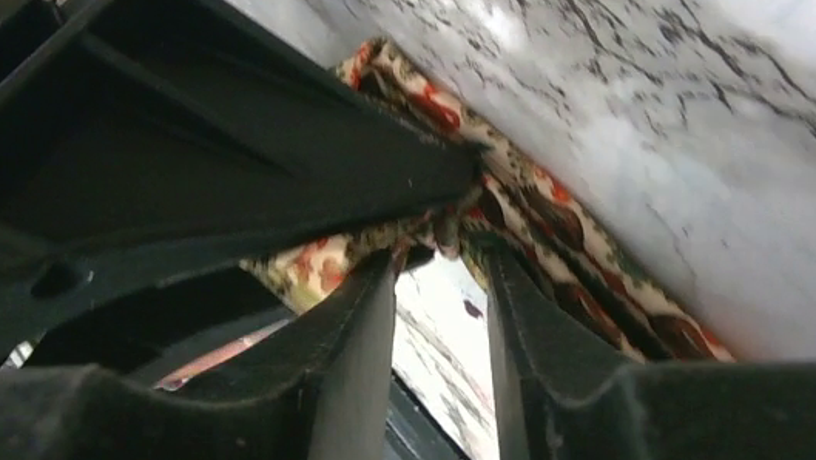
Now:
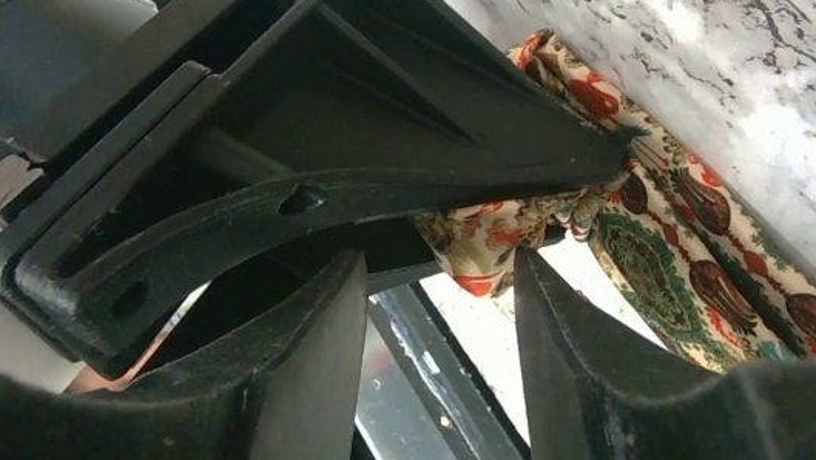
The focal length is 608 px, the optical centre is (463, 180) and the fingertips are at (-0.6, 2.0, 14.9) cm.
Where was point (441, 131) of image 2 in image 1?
[256, 168]
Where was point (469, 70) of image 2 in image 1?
[292, 91]
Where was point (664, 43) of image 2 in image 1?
[492, 51]
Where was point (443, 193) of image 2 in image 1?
[251, 241]
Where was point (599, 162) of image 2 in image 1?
[442, 183]
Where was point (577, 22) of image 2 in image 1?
[407, 28]
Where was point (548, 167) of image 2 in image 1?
[381, 195]
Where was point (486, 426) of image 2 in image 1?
[418, 425]
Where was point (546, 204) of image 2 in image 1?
[379, 235]
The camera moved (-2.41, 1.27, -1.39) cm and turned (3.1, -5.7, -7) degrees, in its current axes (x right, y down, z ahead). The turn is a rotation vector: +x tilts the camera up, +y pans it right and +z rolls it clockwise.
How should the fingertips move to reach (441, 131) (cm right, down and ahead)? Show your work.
Match in image 1: (256, 168)
Lens distortion: small
Without the rotation = (256, 168) rotated by (-3.1, 5.7, 7) degrees = (322, 180)
Disparity in x = 322 - 441 = -119 px
Pixels from centre = 322 - 463 = -141 px
Depth = (focal length * move right - pixels from centre * move ahead) / disparity = (608 * (-2.41) - (-141) * (-1.39)) / (-119) = (-1465.28 - 195.99) / (-119) = -1661.27 / (-119) = 14.0 cm
Right of the camera = (x - centre x) * depth / focal length = (441 - 463) * 14.0 / 608 = -0.5 cm
Down from the camera = (y - centre y) * depth / focal length = (131 - 180) * 14.0 / 608 = -1.1 cm
Offset = (right, down, depth) - fingertips = (-0.5, -1.1, 14.0) - (-0.6, 2.0, 14.9) = (0.1, -3.1, -0.9) cm
Between the fingers? no
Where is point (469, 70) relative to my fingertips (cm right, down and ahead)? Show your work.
Match in image 1: (292, 91)
Lens distortion: small
Without the rotation = (292, 91) rotated by (-3.1, 5.7, 7) degrees = (366, 110)
Disparity in x = 366 - 469 = -103 px
Pixels from centre = 366 - 463 = -97 px
Depth = (focal length * move right - pixels from centre * move ahead) / disparity = (608 * (-2.41) - (-97) * (-1.39)) / (-103) = (-1465.28 - 134.83) / (-103) = -1600.11 / (-103) = 15.5 cm
Right of the camera = (x - centre x) * depth / focal length = (469 - 463) * 15.5 / 608 = 0.2 cm
Down from the camera = (y - centre y) * depth / focal length = (70 - 180) * 15.5 / 608 = -2.8 cm
Offset = (right, down, depth) - fingertips = (0.2, -2.8, 15.5) - (-0.6, 2.0, 14.9) = (0.8, -4.8, 0.6) cm
Between the fingers? no
